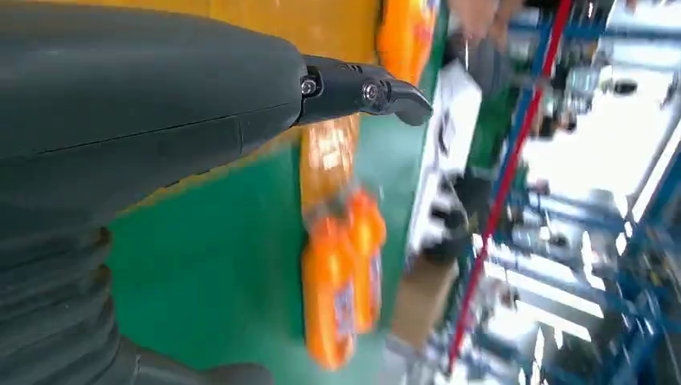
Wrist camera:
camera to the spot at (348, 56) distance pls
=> 42.5cm
